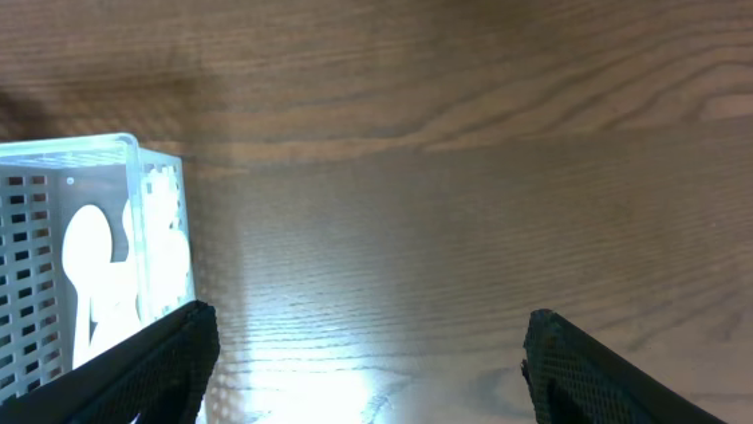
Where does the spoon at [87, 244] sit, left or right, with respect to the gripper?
Left.
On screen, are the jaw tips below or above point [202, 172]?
Below.
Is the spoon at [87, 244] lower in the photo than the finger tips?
No.
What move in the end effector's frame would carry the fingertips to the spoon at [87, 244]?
22.3 cm to the left, 11.6 cm down, 21.5 cm forward.
